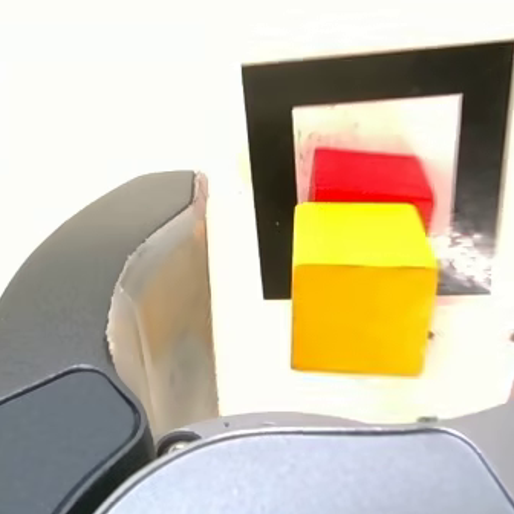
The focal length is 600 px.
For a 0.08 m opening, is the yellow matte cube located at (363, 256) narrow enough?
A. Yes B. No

A

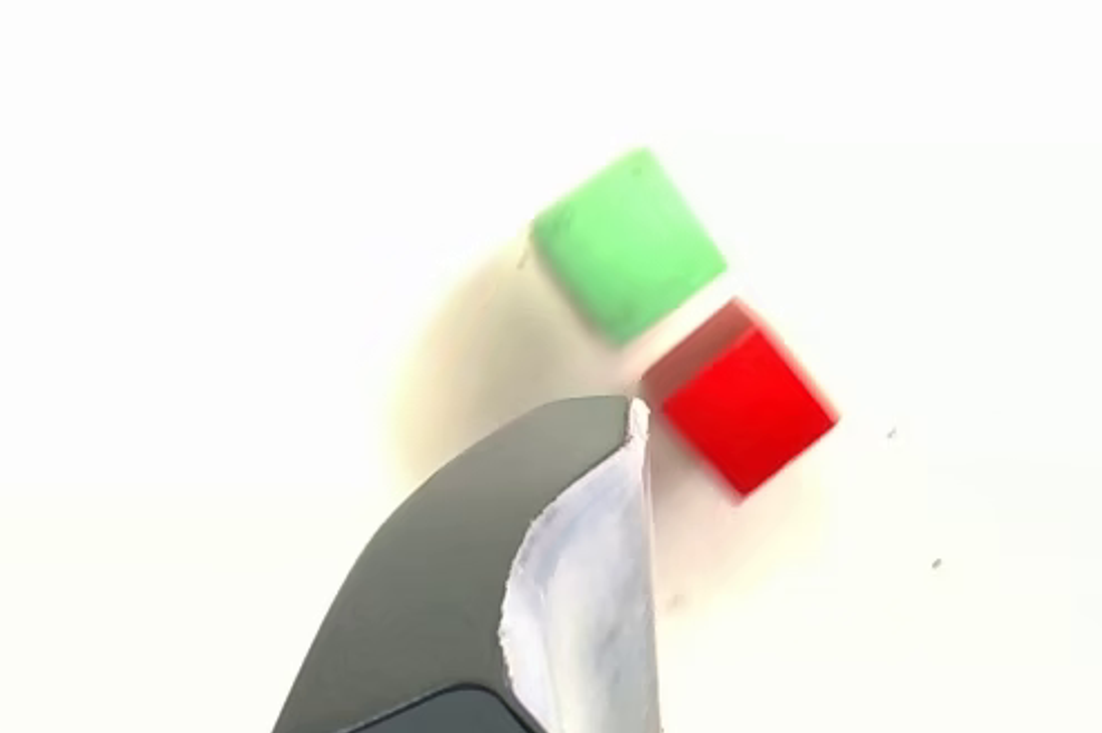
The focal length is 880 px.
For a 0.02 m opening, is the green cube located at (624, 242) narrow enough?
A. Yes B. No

B

